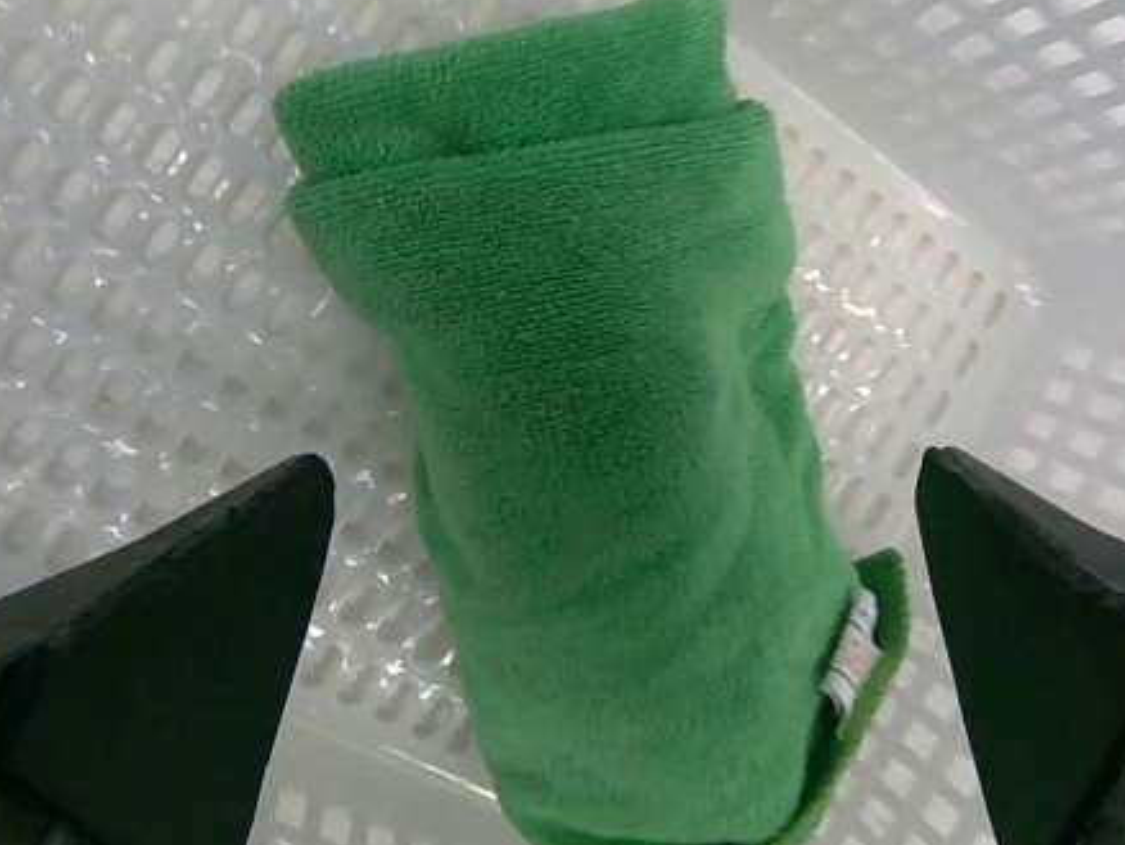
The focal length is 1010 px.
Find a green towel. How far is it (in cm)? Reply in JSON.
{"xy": [548, 204], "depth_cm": 15.8}
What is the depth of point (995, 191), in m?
0.247
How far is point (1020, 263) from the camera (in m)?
0.265
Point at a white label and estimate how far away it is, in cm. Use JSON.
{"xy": [856, 658], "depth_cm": 20.5}
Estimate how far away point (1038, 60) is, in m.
0.205
